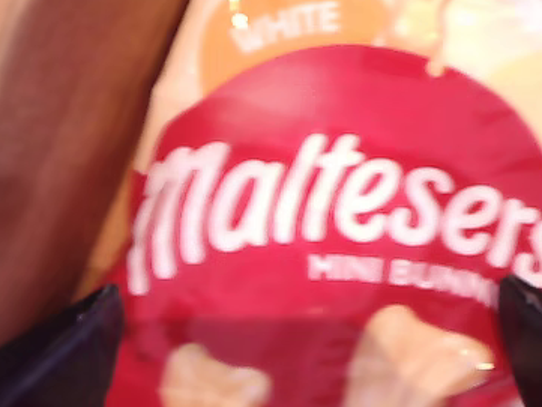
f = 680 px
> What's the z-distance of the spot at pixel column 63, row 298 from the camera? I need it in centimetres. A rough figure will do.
About 18 centimetres from the camera.
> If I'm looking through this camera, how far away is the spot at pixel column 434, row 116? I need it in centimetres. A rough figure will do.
Its depth is about 15 centimetres.
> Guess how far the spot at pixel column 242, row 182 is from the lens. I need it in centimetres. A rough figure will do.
The depth is 15 centimetres.
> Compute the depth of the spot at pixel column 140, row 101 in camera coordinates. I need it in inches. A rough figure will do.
The camera is 7 inches from the spot at pixel column 140, row 101.
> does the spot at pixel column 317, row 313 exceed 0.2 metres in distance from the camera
No.
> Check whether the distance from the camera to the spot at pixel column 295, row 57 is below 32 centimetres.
Yes.
